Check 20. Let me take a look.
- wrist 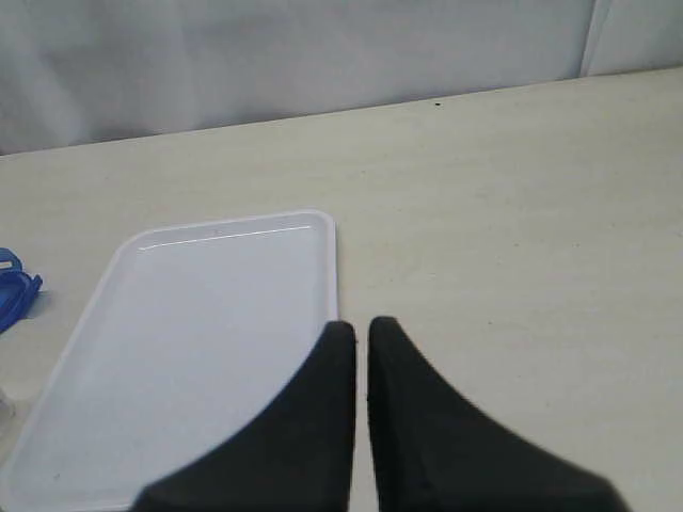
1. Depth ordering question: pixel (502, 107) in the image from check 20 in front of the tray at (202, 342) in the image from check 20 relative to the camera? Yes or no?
no
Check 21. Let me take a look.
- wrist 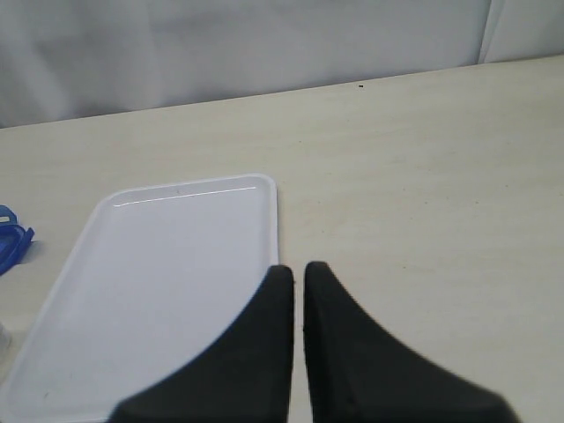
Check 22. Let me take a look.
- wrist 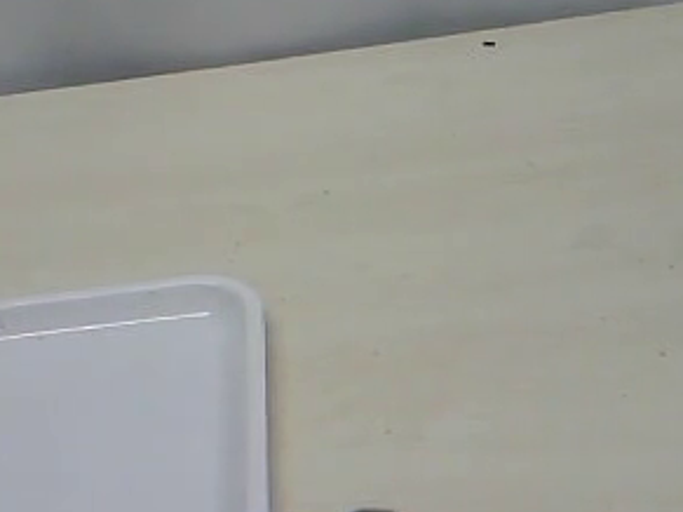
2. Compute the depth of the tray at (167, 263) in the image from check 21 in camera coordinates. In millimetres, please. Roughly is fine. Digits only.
399
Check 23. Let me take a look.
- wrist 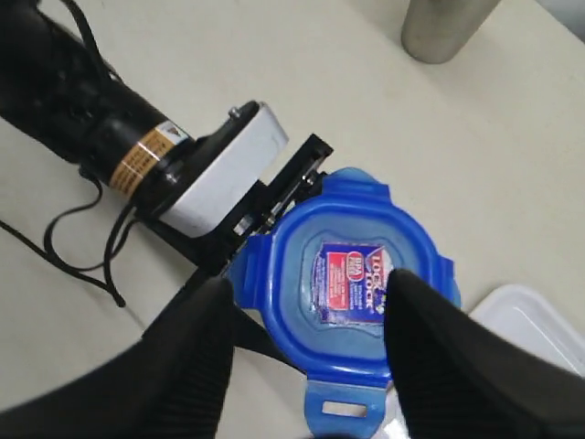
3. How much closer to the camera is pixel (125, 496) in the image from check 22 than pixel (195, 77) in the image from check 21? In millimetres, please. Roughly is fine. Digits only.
274
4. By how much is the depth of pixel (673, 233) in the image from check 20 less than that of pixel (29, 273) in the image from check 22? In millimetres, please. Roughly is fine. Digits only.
113
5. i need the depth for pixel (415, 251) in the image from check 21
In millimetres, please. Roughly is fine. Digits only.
367
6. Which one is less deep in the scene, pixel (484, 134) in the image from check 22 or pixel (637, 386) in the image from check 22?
pixel (637, 386) in the image from check 22
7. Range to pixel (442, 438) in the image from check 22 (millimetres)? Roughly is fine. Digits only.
396
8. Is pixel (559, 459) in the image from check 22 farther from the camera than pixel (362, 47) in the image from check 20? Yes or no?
no
